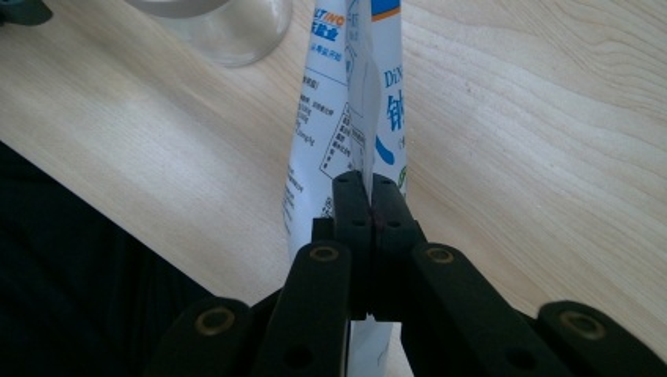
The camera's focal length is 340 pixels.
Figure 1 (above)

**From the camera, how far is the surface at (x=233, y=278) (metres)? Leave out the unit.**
0.236

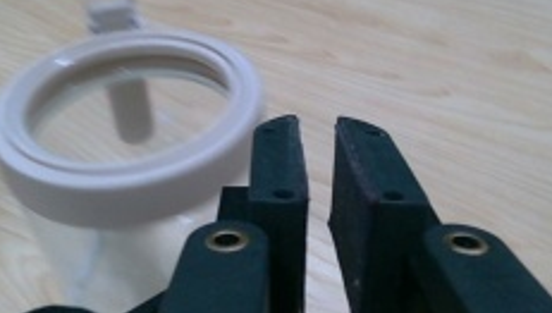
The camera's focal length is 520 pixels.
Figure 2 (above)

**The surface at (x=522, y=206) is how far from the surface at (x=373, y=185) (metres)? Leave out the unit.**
0.195

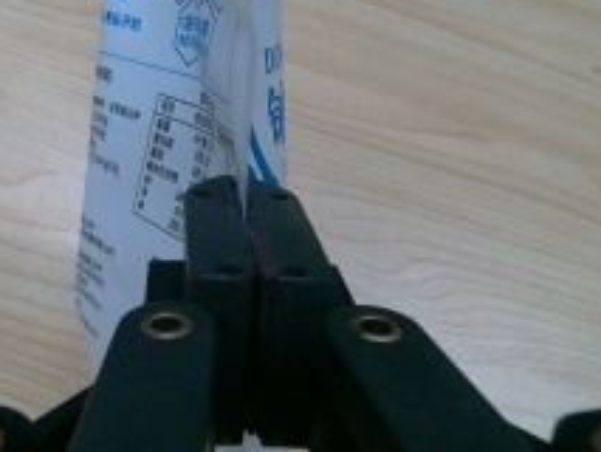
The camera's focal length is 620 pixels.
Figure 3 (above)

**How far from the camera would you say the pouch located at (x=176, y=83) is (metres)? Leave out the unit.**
0.128

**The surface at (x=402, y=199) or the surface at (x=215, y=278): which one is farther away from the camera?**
surface at (x=402, y=199)

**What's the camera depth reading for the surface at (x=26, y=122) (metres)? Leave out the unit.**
0.246

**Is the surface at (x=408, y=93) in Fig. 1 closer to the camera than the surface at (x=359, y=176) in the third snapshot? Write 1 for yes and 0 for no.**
1

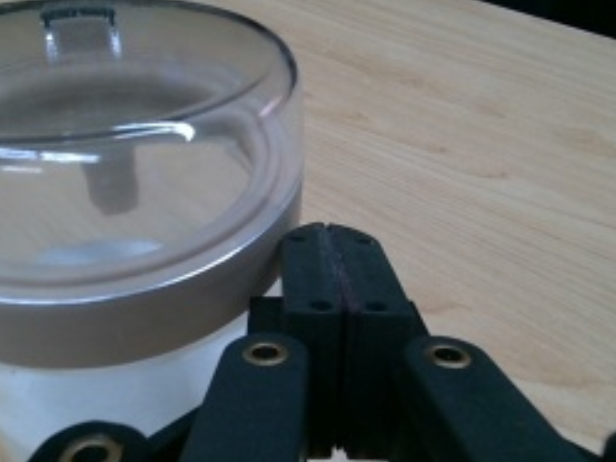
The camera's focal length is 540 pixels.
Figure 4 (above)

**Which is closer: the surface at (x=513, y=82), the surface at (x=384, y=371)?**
surface at (x=384, y=371)

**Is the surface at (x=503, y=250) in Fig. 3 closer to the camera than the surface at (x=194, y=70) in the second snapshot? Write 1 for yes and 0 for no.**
0

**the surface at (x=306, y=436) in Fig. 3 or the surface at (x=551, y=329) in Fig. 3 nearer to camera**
surface at (x=306, y=436) in Fig. 3

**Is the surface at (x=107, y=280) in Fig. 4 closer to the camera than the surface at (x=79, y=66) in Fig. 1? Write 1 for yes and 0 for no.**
1

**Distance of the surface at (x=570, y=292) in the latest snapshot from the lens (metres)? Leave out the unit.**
0.215

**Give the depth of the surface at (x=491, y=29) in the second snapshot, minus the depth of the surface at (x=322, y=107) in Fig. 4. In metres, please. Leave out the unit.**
0.069

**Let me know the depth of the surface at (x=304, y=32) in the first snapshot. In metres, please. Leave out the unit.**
0.224

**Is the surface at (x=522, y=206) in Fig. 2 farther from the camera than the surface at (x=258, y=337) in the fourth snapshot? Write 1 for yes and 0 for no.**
1

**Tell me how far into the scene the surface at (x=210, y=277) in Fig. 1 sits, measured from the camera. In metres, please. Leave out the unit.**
0.237

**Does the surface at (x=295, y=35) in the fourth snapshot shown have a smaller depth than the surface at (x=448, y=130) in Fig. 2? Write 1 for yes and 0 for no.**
0

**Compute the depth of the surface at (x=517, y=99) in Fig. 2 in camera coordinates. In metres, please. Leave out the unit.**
0.309

